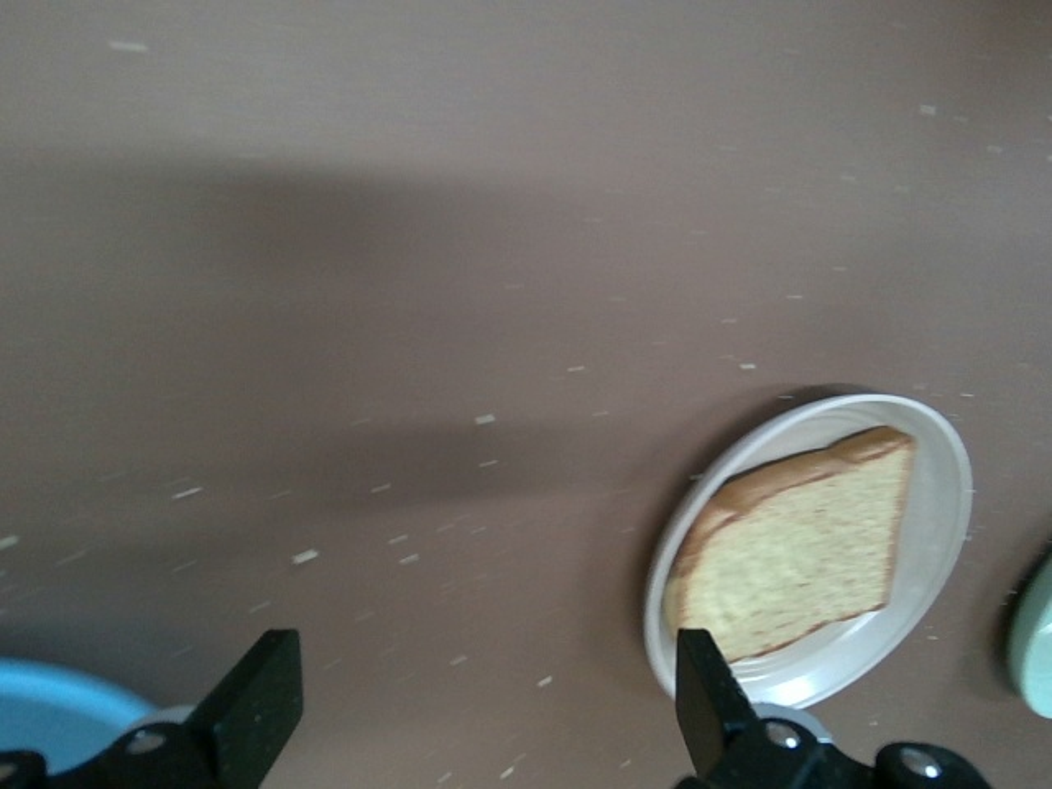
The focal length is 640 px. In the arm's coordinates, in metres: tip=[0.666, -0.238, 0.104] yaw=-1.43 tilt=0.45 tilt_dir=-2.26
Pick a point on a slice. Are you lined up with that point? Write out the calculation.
Slice: pixel (786, 554)
Where the gripper would land: (418, 444)
Gap right in the picture ≈ 0.193 m
Gap up in the picture ≈ -0.098 m
Picture right, in the arm's axes = (cos(yaw), sin(yaw)) = (cos(-1.43), sin(-1.43)) = (0.140, -0.990)
Picture up, in the arm's axes = (-sin(yaw), cos(yaw)) = (0.990, 0.140)
Move = gap right × picture right + gap up × picture up = 0.193 × (0.140, -0.990) + (-0.098) × (0.990, 0.140) = (-0.070, -0.205) m
Target = tip + move = (0.666, -0.238) + (-0.070, -0.205) = (0.596, -0.443) m
Length of the move = √((-0.070)² + (-0.205)²) = 0.217 m
Lined up (within 0.02 m)? 0.217 ≥ 0.02, so no
